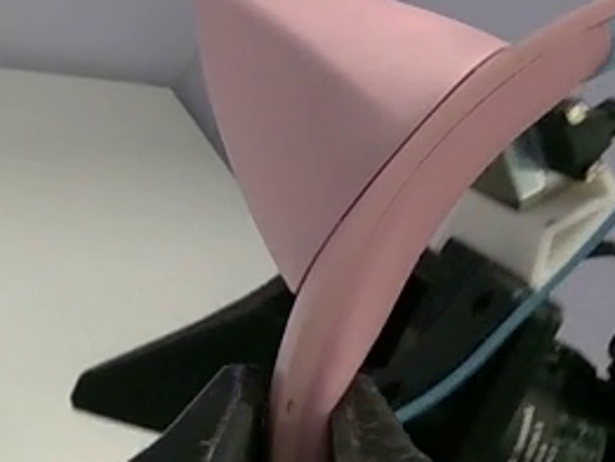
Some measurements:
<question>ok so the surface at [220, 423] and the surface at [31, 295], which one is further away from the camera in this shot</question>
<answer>The surface at [31, 295], it's more distant.</answer>
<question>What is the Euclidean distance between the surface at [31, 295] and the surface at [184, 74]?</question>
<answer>I get 40.9 centimetres.</answer>
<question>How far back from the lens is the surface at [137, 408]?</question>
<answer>I'd say 30.2 centimetres.</answer>
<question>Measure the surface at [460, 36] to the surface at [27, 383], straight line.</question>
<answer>About 49.9 centimetres.</answer>
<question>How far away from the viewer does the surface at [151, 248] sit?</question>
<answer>It's roughly 76.5 centimetres from the lens.</answer>
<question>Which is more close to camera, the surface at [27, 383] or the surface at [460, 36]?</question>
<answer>The surface at [460, 36] is closer to the camera.</answer>
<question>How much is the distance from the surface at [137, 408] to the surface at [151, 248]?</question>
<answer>They're about 47.0 centimetres apart.</answer>
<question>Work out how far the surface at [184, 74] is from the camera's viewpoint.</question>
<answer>About 98.5 centimetres from the camera.</answer>
